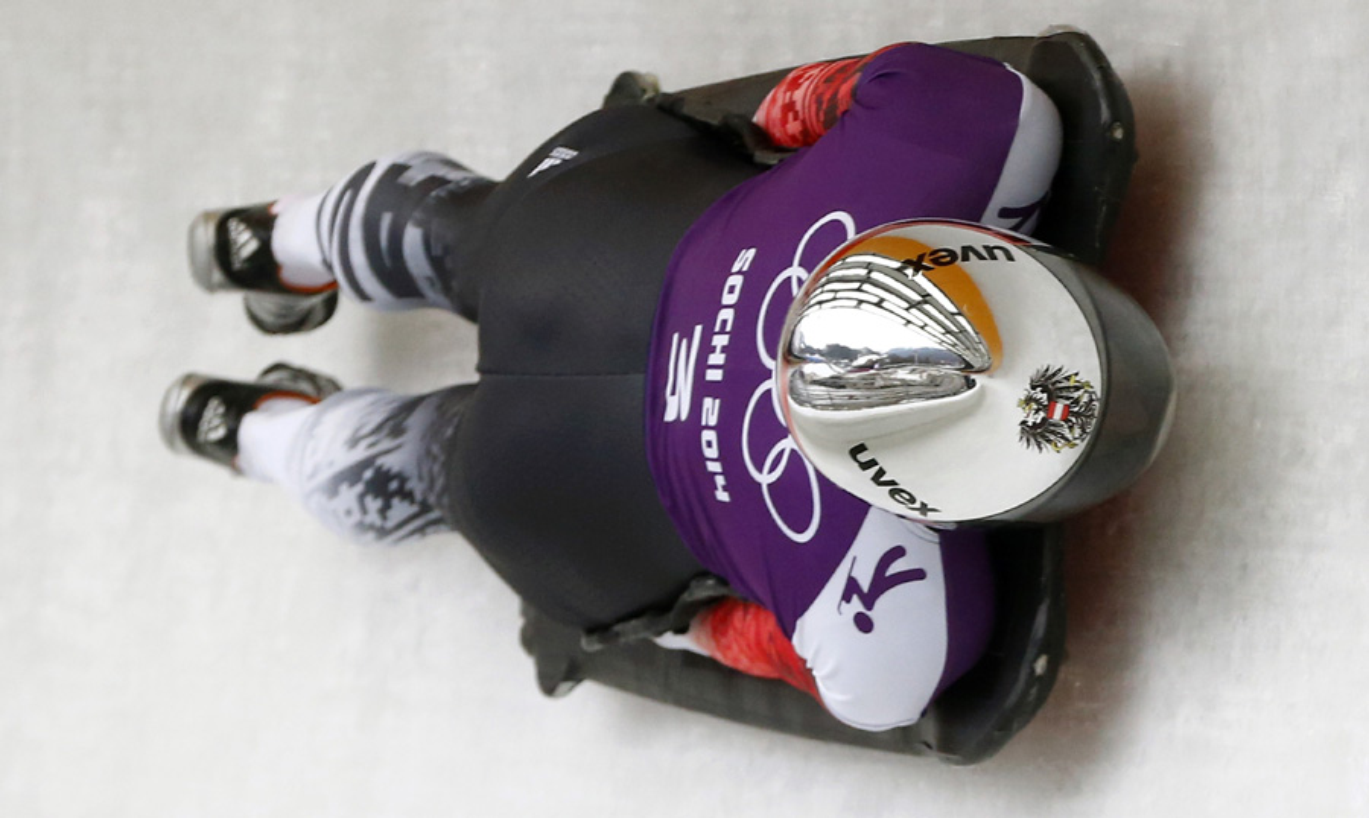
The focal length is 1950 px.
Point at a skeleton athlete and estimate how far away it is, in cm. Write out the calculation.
Position in the image: (636, 367)
Edge pixels: (174, 385), (1032, 227)
Size in pixels = √((1032 − 174)² + (385 − 227)²) = 872 px
Physical size ≈ 75.3 cm
Distance = focal length × physical size ÷ size in pixels = 1950 × 75.3 ÷ 872 = 168.4 cm
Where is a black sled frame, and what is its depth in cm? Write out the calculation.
Position in the image: (1015, 548)
Edge pixels: (790, 730), (1064, 31)
Size in pixels = √((1064 − 790)² + (730 − 31)²) = 751 px
Physical size ≈ 62.0 cm
Distance = focal length × physical size ÷ size in pixels = 1950 × 62.0 ÷ 751 = 161.0 cm
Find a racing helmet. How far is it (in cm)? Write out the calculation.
Position in the image: (972, 376)
Edge pixels: (781, 342), (1170, 412)
Size in pixels = √((1170 − 781)² + (412 − 342)²) = 395 px
Physical size ≈ 26.1 cm
Distance = focal length × physical size ÷ size in pixels = 1950 × 26.1 ÷ 395 = 128.8 cm
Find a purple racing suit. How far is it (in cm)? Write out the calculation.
Position in the image: (730, 415)
Edge pixels: (828, 707), (889, 50)
Size in pixels = √((889 − 828)² + (707 − 50)²) = 660 px
Physical size ≈ 51.3 cm
Distance = focal length × physical size ÷ size in pixels = 1950 × 51.3 ÷ 660 = 151.6 cm
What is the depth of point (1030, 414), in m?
1.264
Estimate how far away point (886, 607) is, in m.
1.495
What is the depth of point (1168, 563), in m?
1.604
